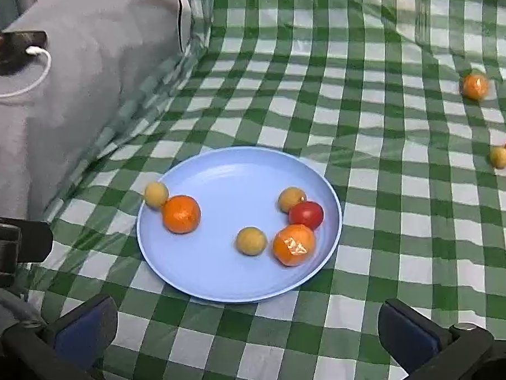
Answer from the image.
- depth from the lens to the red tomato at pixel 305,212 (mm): 397
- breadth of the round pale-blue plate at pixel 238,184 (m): 0.20
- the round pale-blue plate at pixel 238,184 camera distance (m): 0.45
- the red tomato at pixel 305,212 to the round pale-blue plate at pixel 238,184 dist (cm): 9
